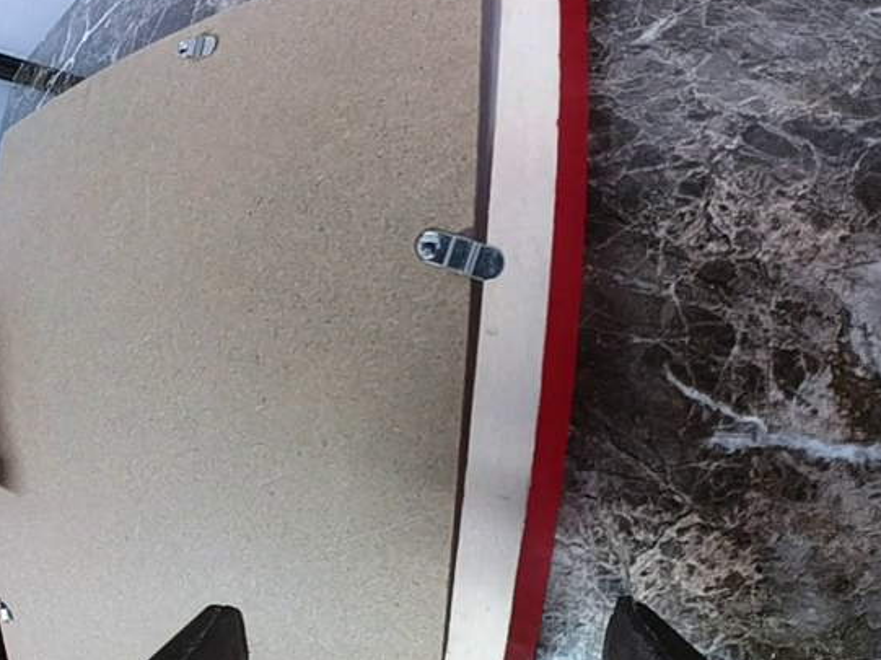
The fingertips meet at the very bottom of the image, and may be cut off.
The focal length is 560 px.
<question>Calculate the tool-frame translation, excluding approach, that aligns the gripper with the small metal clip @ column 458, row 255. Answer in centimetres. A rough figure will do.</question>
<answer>1 to the right; 5 up</answer>
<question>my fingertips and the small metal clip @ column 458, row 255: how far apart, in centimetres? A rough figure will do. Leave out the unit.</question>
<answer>8</answer>
